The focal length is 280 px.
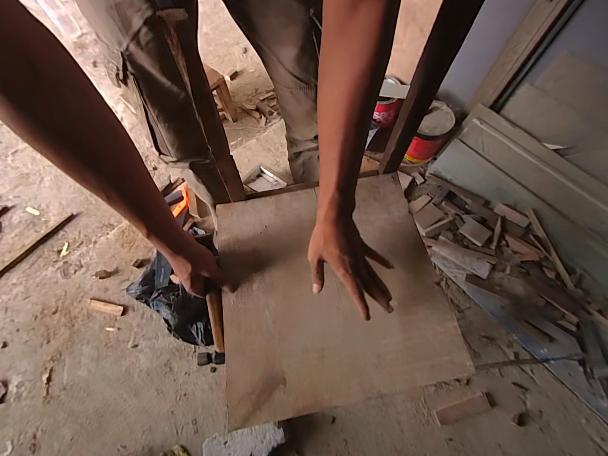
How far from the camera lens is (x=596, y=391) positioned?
2.499 ft

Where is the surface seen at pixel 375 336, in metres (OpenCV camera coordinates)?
(0.116, 0.176, 0.458)

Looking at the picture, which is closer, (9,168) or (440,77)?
(440,77)

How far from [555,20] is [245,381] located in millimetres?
1057

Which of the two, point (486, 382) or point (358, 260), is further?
point (486, 382)

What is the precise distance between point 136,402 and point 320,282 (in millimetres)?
738

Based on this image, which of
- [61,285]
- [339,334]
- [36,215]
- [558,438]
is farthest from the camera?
[36,215]

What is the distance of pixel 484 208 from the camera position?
947mm

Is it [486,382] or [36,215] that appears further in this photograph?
[36,215]

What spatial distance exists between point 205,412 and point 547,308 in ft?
3.391

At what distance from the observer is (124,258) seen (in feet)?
3.175

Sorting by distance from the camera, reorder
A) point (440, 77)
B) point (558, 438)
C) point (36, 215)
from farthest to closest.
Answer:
point (36, 215) > point (558, 438) > point (440, 77)

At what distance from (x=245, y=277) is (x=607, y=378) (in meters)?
1.020

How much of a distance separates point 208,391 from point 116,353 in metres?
0.311

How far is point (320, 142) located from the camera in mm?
361

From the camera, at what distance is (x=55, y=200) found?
1122 millimetres

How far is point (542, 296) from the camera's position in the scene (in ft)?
2.798

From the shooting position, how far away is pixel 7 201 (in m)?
1.118

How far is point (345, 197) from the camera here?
0.389 m

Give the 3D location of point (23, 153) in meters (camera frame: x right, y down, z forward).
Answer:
(-1.207, -0.319, 1.218)

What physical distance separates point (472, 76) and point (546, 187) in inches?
16.57

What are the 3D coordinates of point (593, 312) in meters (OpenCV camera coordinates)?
(0.854, 0.250, 0.837)

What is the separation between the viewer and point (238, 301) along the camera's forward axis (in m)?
0.487
